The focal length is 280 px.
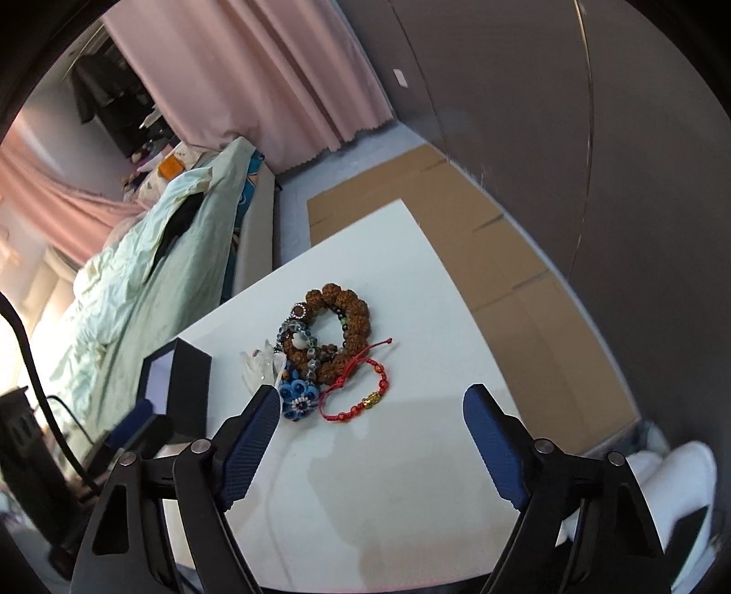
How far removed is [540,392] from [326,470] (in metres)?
0.51

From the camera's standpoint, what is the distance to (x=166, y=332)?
42.9 cm

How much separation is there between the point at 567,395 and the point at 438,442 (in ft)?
1.60

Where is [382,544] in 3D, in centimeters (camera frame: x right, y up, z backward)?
(0.9, -16.0, -14.8)

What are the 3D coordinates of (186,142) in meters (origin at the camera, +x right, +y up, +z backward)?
(-0.945, 0.884, -1.017)

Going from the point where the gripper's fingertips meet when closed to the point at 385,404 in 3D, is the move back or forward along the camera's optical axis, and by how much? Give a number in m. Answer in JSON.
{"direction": "forward", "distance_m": 0.074}

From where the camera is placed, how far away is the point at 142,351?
17.34 inches

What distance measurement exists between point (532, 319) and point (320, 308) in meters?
0.54

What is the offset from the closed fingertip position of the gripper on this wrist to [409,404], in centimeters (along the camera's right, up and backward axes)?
(2.7, -2.8, -6.5)

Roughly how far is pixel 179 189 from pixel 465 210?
0.93 m

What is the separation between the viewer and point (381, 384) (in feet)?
0.68

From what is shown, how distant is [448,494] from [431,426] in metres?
0.05

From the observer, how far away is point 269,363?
0.23 metres

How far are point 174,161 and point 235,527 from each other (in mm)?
1572

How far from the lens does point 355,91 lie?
1.13 m

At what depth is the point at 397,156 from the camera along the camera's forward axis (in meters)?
1.19

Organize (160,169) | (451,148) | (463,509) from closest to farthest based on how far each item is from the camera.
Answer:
(463,509) → (451,148) → (160,169)

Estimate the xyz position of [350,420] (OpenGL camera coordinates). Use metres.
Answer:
(-0.015, -0.082, -0.208)

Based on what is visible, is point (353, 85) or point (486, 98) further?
point (353, 85)

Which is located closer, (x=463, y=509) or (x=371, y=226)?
(x=463, y=509)

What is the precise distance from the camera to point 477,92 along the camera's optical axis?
50.1 cm

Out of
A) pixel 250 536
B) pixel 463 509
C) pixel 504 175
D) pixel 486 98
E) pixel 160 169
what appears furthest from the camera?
pixel 160 169

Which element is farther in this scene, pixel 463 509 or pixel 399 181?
pixel 399 181

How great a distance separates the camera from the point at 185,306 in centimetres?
47.7

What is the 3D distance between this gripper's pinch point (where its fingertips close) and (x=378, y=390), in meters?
0.09

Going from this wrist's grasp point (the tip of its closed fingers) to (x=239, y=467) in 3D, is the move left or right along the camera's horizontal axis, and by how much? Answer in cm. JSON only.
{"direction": "left", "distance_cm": 4.1}

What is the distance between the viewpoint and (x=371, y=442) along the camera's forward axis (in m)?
0.19
